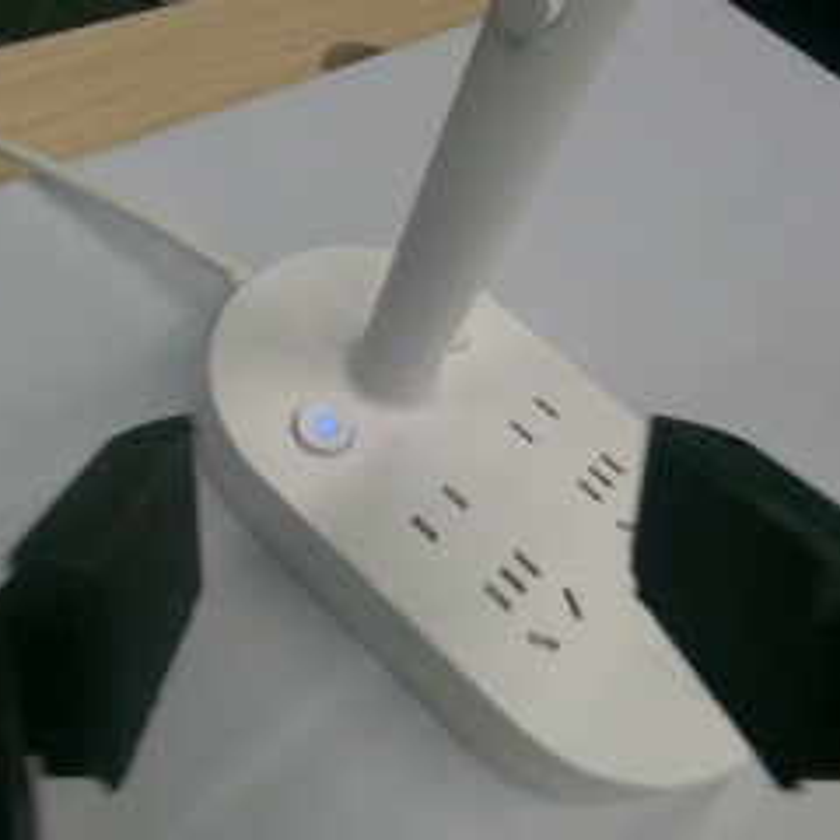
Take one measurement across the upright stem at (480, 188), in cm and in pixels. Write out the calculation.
Actual size: about 2.1 cm
Endpoints: (431, 162), (524, 211)
Apparent size = sqrt((524 - 431)^2 + (211 - 162)^2) = 105 px
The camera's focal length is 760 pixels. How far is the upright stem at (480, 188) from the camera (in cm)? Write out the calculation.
Distance = focal length * actual size / apparent size = 760 * 2.1 / 105 = 15.2 cm
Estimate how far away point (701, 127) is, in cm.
37.8
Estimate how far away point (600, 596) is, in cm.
19.0
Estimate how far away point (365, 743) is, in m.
0.188
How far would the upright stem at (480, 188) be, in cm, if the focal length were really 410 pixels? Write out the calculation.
Distance = focal length * actual size / apparent size = 410 * 2.1 / 105 = 8.2 cm
